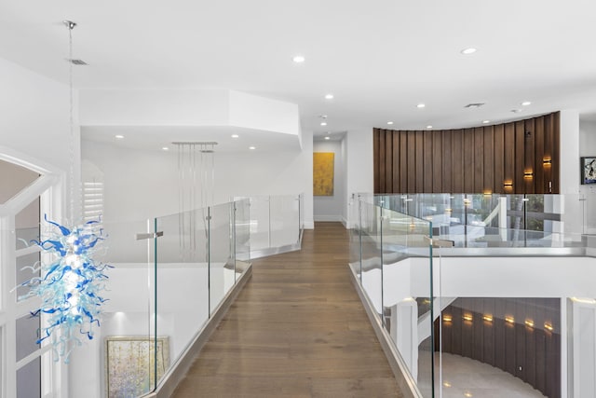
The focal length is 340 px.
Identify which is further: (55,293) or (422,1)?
(55,293)

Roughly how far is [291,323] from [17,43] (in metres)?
4.67

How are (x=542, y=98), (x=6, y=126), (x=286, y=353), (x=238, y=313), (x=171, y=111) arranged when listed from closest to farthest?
(x=286, y=353) < (x=238, y=313) < (x=6, y=126) < (x=171, y=111) < (x=542, y=98)

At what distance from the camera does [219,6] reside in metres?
3.33

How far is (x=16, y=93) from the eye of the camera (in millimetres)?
4980

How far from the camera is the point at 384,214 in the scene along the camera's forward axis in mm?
3150

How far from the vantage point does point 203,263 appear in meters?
3.48

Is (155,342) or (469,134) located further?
(469,134)

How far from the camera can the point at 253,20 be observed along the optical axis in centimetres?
362

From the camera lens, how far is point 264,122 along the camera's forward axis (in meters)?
6.65

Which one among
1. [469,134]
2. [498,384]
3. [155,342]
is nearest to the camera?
[155,342]

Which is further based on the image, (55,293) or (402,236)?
(55,293)

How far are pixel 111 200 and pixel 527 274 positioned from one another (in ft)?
34.2

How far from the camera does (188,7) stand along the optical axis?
11.0ft

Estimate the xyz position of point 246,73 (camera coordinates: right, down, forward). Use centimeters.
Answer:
(-79, -191, 520)

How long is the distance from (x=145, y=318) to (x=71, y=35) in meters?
3.71

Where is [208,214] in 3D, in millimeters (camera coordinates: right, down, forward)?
(-946, 167, 3596)

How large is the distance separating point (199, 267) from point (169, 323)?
2.33 ft

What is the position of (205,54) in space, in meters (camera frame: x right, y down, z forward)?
(-1.22, -1.90, 4.50)

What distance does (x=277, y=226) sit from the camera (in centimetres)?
718

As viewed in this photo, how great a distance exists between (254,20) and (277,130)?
3.31 metres

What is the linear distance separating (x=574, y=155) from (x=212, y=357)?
982 cm

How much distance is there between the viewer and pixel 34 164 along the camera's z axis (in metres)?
5.17
